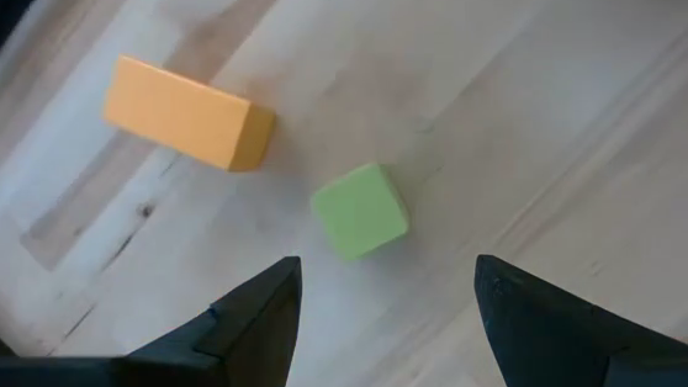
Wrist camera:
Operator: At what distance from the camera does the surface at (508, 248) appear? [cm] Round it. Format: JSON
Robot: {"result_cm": 17}
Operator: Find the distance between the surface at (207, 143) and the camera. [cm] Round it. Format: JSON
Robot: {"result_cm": 16}
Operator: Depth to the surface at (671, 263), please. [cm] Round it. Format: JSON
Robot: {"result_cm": 16}
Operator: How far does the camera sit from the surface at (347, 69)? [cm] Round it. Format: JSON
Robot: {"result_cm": 18}
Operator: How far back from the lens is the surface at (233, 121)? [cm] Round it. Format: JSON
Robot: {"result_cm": 16}
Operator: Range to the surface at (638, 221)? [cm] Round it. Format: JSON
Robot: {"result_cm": 16}
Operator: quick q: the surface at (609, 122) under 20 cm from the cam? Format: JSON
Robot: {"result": true}
